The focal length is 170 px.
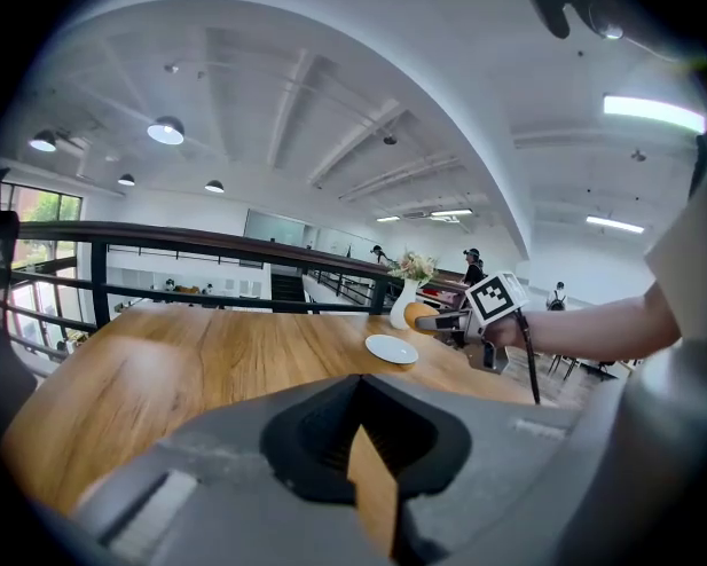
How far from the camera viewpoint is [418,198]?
14.776 feet

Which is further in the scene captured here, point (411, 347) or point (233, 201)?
point (233, 201)

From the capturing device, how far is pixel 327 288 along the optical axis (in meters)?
4.320

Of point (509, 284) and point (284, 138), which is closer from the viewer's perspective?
point (509, 284)

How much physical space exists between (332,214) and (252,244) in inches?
226.18

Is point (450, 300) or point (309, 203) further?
point (309, 203)

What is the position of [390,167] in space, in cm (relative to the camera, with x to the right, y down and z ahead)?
(86.5, -273.6, 361.7)

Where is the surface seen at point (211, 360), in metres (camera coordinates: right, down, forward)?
(-0.267, 0.145, 0.254)

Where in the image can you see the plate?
[393,348]

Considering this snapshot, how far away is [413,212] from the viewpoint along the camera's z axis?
490.4 centimetres

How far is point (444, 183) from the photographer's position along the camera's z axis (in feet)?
11.318

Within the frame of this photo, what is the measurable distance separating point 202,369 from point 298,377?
175mm

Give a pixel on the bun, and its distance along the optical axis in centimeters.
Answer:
[416,314], 35.5 centimeters

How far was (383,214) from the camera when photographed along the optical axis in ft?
18.321

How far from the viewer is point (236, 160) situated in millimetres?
4021

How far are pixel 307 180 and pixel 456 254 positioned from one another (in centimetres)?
534.5

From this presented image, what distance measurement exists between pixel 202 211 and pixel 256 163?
2.182 m

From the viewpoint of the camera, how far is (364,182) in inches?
176.65

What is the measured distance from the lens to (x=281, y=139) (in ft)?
10.425
